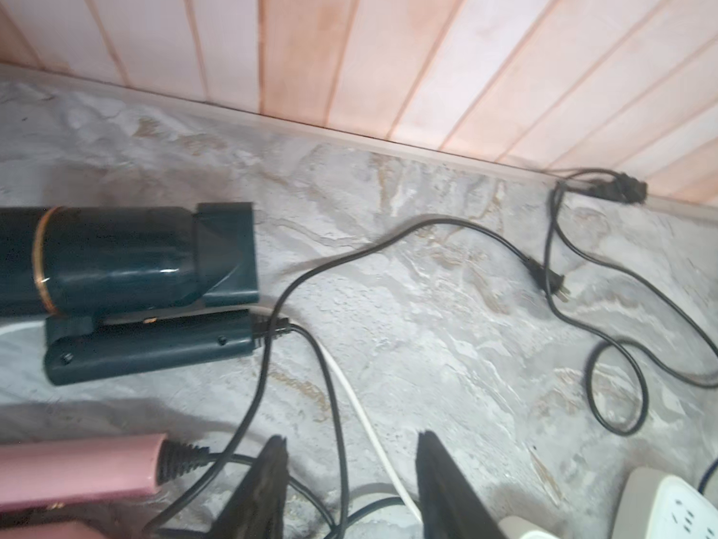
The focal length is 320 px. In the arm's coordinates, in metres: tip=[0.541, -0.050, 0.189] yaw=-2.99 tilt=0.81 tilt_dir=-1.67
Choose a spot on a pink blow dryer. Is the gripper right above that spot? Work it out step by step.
Pink blow dryer: pixel (86, 465)
Spot straight below the gripper: (295, 403)
Gap right in the image: about -0.121 m
Gap up in the image: about -0.027 m
Image right, in the arm's axes = (cos(yaw), sin(yaw)) = (cos(-2.99), sin(-2.99)) = (-0.989, -0.151)
Image up, in the arm's axes = (-sin(yaw), cos(yaw)) = (0.151, -0.989)
Move = gap right * image right + gap up * image up = -0.121 * (-0.989, -0.151) + (-0.027) * (0.151, -0.989) = (0.116, 0.045) m
Goal = tip + move = (0.541, -0.050) + (0.116, 0.045) = (0.657, -0.005) m
Distance to move = sqrt(0.116^2 + 0.045^2) = 0.124 m
Lined up (within 0.02 m)? 0.124 >= 0.02, so no
